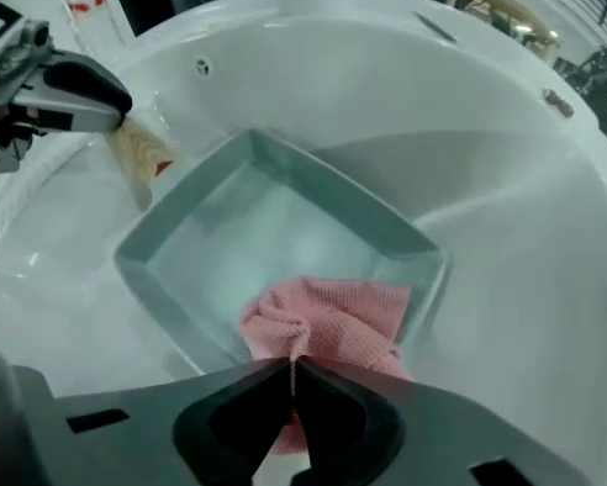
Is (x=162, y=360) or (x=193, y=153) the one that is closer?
(x=162, y=360)

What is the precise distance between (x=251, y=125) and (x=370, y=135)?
0.110m

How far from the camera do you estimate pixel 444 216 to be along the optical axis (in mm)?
132

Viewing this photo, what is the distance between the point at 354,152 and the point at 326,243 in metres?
0.077

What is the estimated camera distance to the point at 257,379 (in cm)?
6.9

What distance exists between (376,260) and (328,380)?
11.2 cm

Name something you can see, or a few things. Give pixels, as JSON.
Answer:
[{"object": "cloth", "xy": [328, 313]}]

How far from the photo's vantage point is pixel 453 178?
10.9 cm

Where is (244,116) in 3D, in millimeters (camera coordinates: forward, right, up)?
(155, -53, 120)

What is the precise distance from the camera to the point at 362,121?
11.7cm

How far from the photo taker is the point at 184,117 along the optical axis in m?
0.184

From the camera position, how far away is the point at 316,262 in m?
0.150

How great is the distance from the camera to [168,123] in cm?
18.5

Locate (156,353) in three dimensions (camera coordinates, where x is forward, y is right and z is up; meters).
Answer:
(0.120, -0.131, -0.095)

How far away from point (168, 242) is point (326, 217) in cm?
14.2

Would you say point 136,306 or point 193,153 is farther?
point 193,153

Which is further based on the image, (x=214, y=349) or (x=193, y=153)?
(x=193, y=153)

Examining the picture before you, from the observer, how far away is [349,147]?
13.7cm
